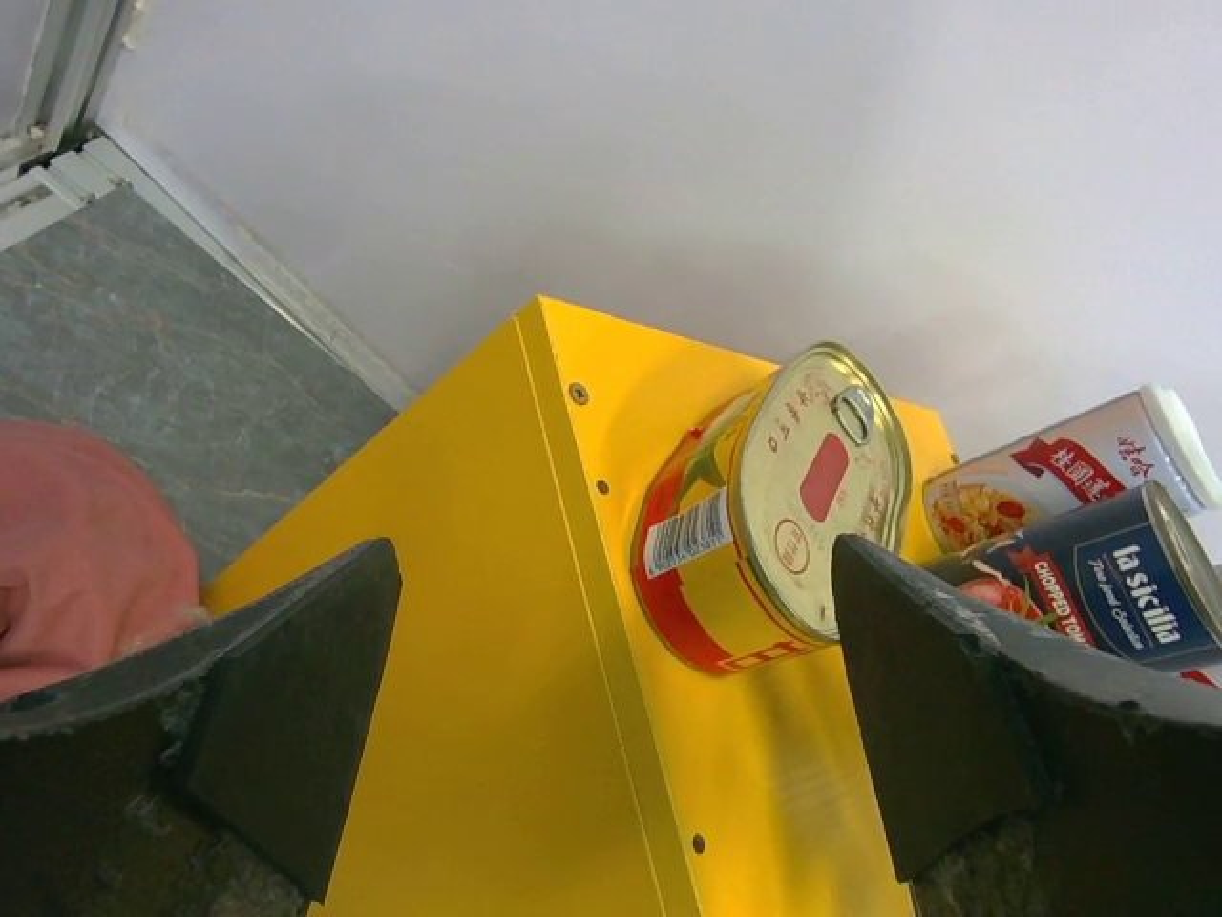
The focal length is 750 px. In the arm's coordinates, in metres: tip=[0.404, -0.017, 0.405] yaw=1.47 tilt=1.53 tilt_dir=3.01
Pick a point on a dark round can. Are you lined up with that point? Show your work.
Dark round can: at (1117, 574)
Going straight down, the gripper lands at: (82, 827)
Offset right in the picture ≈ 0.220 m
Offset up in the picture ≈ 0.056 m
Picture right, in the arm's axes = (cos(yaw), sin(yaw)) = (cos(1.47), sin(1.47)) = (0.101, 0.995)
Picture up, in the arm's axes = (-sin(yaw), cos(yaw)) = (-0.995, 0.101)
Move = offset right * picture right + offset up * picture up = 0.220 * (0.101, 0.995) + 0.056 * (-0.995, 0.101) = (-0.034, 0.225) m
Target = tip + move = (0.404, -0.017) + (-0.034, 0.225) = (0.370, 0.208) m
Length of the move = sqrt((-0.034)^2 + 0.225^2) = 0.228 m
Lined up (within 0.02 m)? 0.228 >= 0.02, so no
